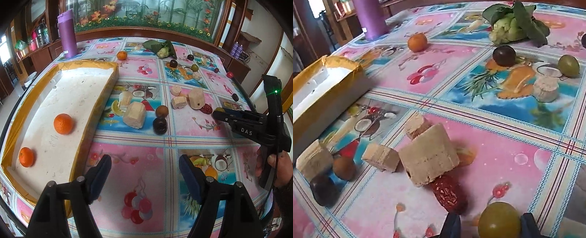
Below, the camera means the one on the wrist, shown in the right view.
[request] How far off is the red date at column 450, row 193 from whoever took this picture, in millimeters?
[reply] 123
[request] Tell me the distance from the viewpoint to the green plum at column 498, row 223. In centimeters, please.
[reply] 9.8
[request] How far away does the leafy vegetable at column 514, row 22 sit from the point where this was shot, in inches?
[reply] 10.9
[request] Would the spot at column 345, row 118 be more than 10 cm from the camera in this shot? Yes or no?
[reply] yes
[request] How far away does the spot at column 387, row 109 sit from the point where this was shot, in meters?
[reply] 0.240
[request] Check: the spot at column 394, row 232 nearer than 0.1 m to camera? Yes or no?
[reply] no
